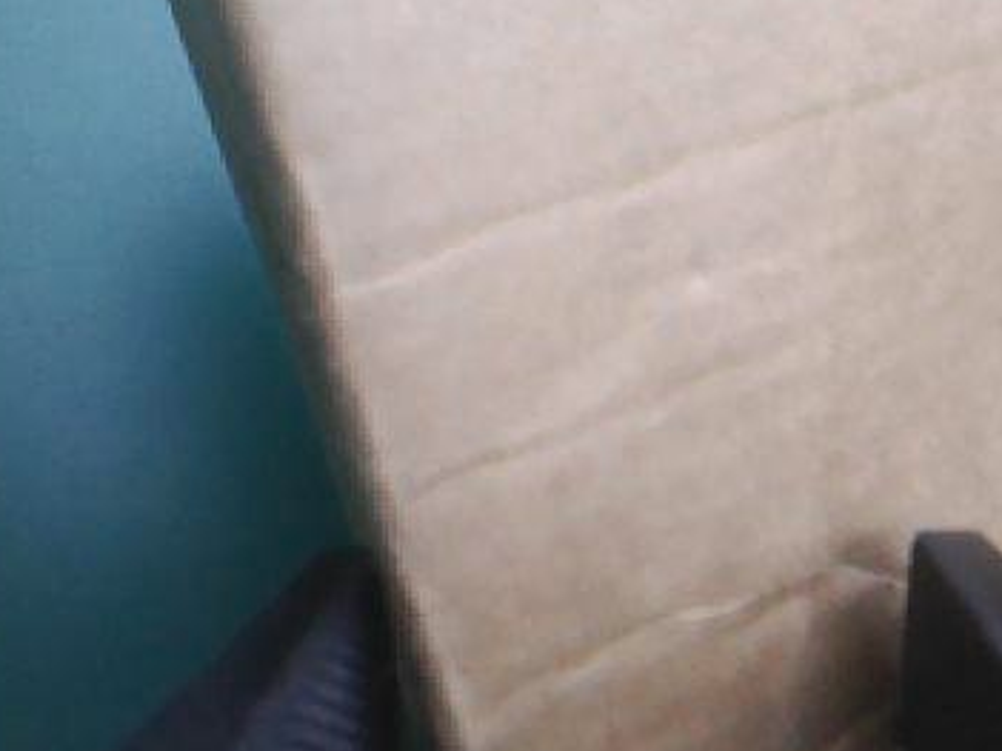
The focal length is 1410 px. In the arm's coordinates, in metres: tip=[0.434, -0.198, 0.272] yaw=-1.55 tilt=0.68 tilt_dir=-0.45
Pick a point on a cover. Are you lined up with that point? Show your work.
Cover: pixel (775, 227)
Going straight down, the gripper lands at: (652, 640)
Error right in the image ≈ 0.009 m
Error up in the image ≈ 0.035 m
Image right, in the arm's axes = (cos(yaw), sin(yaw)) = (cos(-1.55), sin(-1.55)) = (0.021, -1.000)
Image up, in the arm's axes = (-sin(yaw), cos(yaw)) = (1.000, 0.021)
Move = error right × image right + error up × image up = 0.009 × (0.021, -1.000) + 0.035 × (1.000, 0.021) = (0.035, -0.008) m
Target = tip + move = (0.434, -0.198) + (0.035, -0.008) = (0.469, -0.206) m
Length of the move = √(0.035² + (-0.008)²) = 0.036 m
Lined up (within 0.02 m)? 0.036 ≥ 0.02, so no
